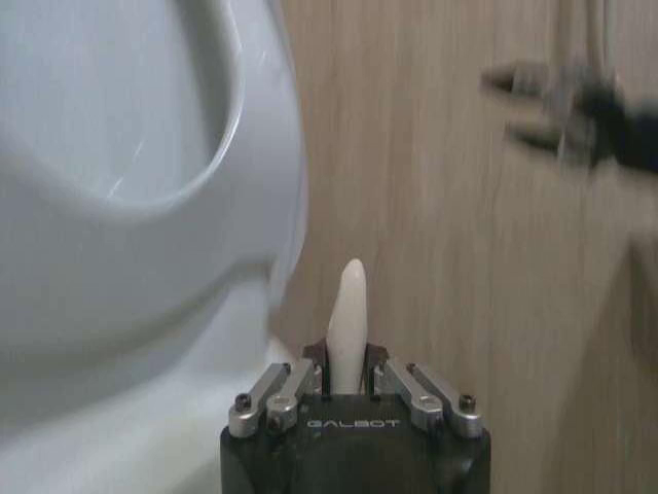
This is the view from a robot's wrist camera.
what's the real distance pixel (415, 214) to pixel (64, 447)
Somewhere around 51.1 centimeters.
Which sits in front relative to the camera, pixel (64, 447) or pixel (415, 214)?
Pixel (64, 447) is nearer.
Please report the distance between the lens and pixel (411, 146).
About 58.7 centimeters from the camera.
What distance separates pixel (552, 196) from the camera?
48.5 centimeters or so.
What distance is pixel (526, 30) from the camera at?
It's about 50.1 centimeters away.
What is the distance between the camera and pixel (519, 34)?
Its depth is about 50.5 centimeters.
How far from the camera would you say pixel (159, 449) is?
Approximately 24.5 centimeters.
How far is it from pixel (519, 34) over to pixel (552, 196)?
~19.3 centimeters
